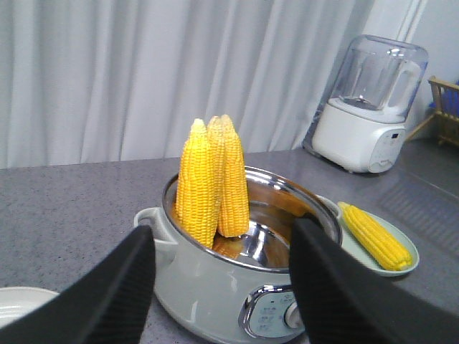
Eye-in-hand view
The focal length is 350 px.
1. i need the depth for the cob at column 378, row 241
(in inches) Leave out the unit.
25.0
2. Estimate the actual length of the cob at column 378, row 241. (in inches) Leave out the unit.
7.2
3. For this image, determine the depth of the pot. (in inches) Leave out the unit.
14.9
